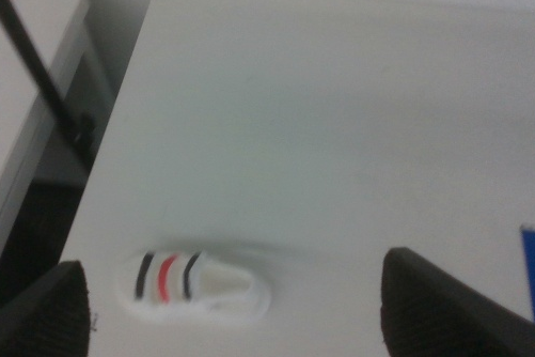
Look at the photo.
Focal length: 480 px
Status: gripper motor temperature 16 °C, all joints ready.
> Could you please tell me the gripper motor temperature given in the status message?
16 °C
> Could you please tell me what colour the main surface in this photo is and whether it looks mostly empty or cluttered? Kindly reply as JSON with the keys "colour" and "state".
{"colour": "white", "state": "mostly empty"}
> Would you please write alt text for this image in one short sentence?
A small white object with black and red stripes lies on a pale surface between two dark gripper fingers.
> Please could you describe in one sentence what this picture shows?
The slightly blurry picture shows a mostly bare white surface with a small striped white item near the bottom, dark gripper fingers at the lower edges, and a bit of something blue at the right.
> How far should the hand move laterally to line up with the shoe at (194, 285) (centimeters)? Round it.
Left: 3cm.
